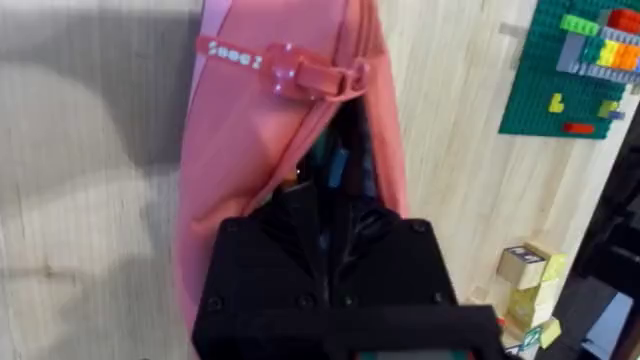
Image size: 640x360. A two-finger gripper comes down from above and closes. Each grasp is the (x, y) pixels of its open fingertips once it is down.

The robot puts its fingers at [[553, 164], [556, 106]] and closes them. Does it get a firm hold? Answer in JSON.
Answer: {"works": false, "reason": "misses"}

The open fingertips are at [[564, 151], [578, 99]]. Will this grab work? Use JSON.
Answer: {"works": true}

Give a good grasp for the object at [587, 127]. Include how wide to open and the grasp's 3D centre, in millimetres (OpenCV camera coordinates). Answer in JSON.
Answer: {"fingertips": [[569, 141], [578, 109]], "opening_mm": 31, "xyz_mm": [241, -47, 353]}

